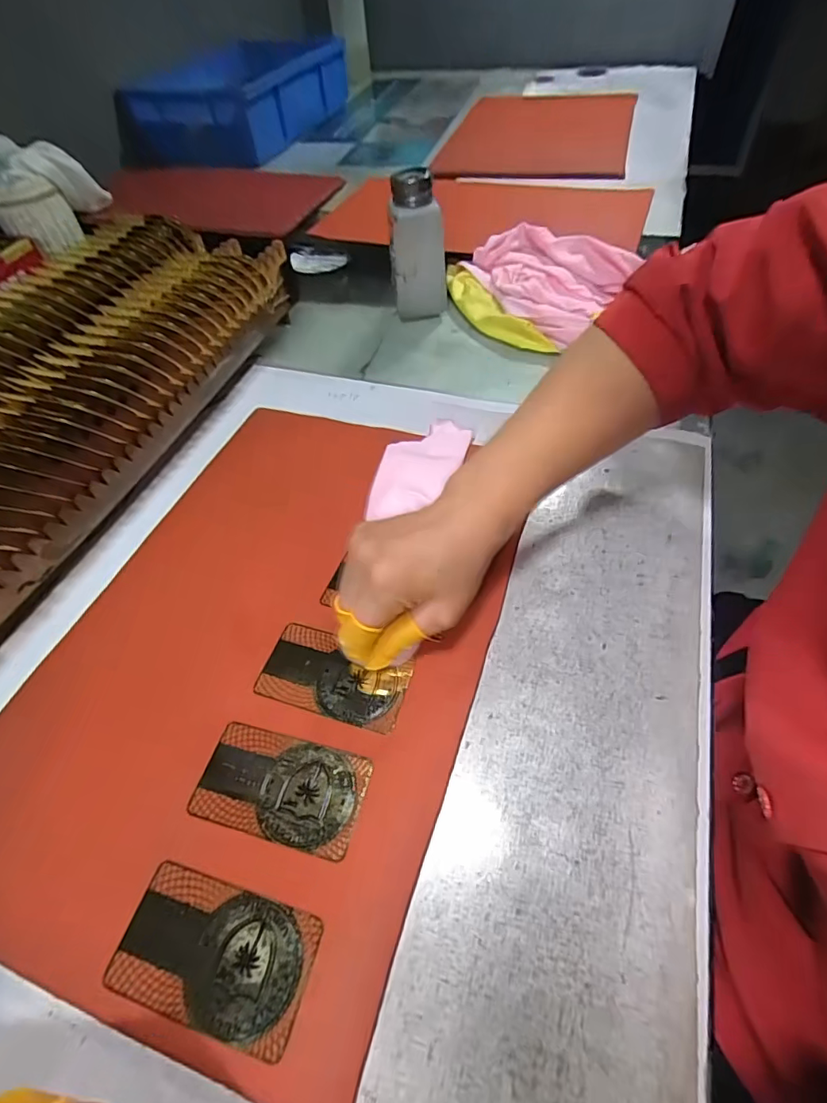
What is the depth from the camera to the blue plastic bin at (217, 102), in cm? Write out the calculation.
Edge pixels: (115, 116), (349, 96)
Actual size across the view ≈ 42.8 cm
Size in pixels = √((349 − 115)² + (116 − 96)²) = 235 px
Focal length ≈ 500 px
Distance from the camera = focal length × actual size ÷ size in pixels = 500 × 42.8 ÷ 235 = 91.1 cm
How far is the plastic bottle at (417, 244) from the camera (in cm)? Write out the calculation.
Edge pixels: (413, 167), (420, 319)
Actual size across the view ≈ 15.5 cm
Size in pixels = √((420 − 413)² + (319 − 167)²) = 152 px
Distance from the camera = focal length × actual size ÷ size in pixels = 500 × 15.5 ÷ 152 = 51.0 cm
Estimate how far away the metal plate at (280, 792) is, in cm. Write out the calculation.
Edge pixels: (207, 763), (358, 814)
Actual size across the view ≈ 8.2 cm
Size in pixels = √((358 − 207)² + (814 − 763)²) = 159 px
Distance from the camera = focal length × actual size ÷ size in pixels = 500 × 8.2 ÷ 159 = 25.8 cm
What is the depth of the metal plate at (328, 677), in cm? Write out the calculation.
Edge pixels: (269, 656), (403, 701)
Actual size across the view ≈ 8.2 cm
Size in pixels = √((403 − 269)² + (701 − 656)²) = 141 px
Distance from the camera = focal length × actual size ÷ size in pixels = 500 × 8.2 ÷ 141 = 29.1 cm
